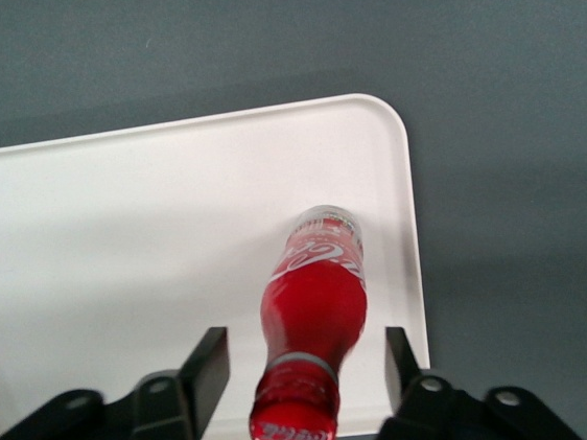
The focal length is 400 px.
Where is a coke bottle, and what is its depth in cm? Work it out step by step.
Pixel: (314, 316)
Edge pixels: (262, 328), (358, 338)
Size in the image = sqrt((358 - 262)^2 + (338 - 328)^2) = 97 px
Actual size ≈ 3.6 cm
Depth = focal length * actual size / size in the image = 400 * 3.6 / 97 = 14.8 cm
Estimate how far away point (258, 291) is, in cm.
30.5
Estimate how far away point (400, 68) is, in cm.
27.1
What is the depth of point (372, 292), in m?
0.302
